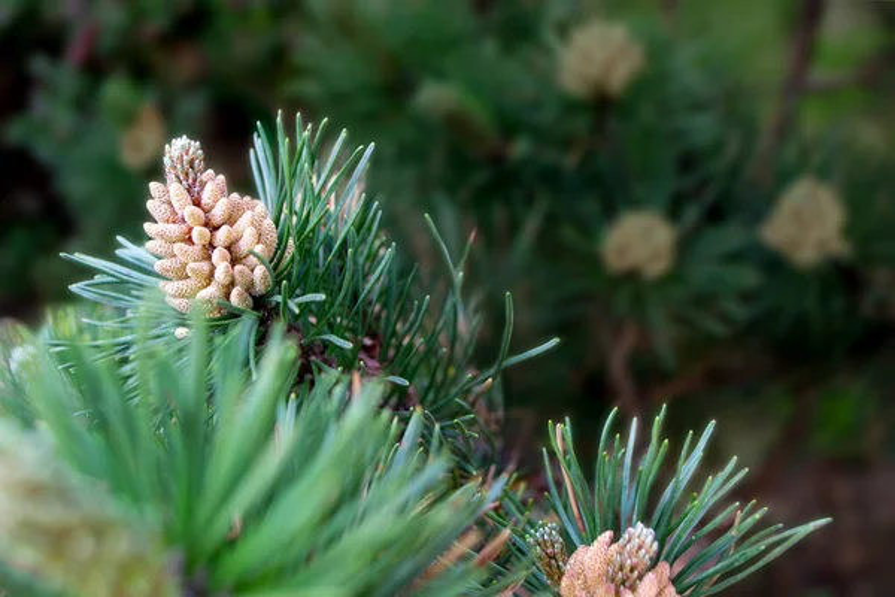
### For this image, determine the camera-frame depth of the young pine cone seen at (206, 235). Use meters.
Roughly 0.319 meters.

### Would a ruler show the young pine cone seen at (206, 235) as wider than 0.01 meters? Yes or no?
yes

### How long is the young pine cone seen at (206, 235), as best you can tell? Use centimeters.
Roughly 4.4 centimeters.

